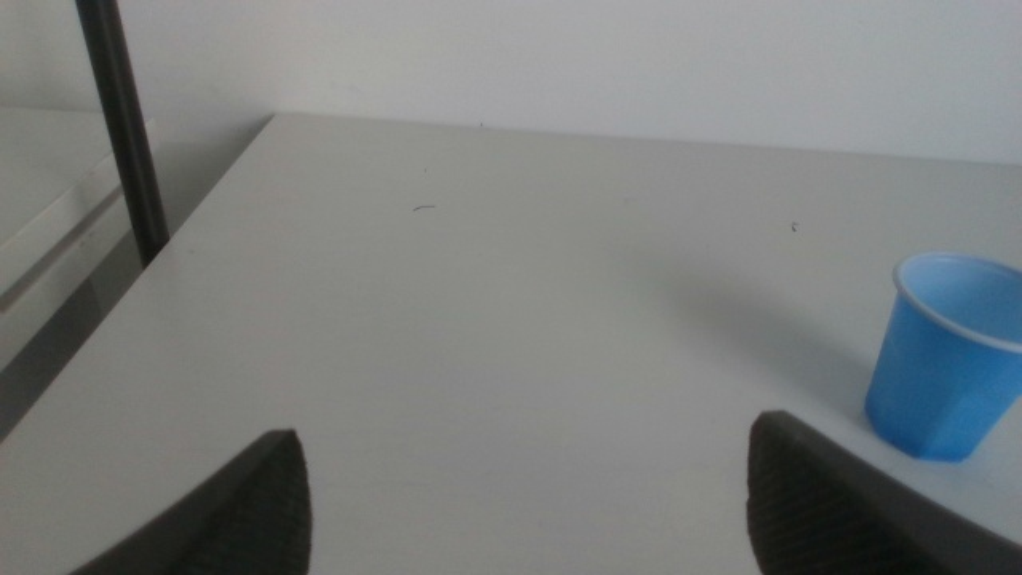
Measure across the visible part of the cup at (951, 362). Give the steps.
Actual size ≈ 9.4 cm
Endpoints: (929, 459), (975, 258)
Apparent size = √((975 − 929)² + (459 − 258)²) = 206 px
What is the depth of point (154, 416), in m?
0.318
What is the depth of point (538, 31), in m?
0.587
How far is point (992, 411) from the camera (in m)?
0.303
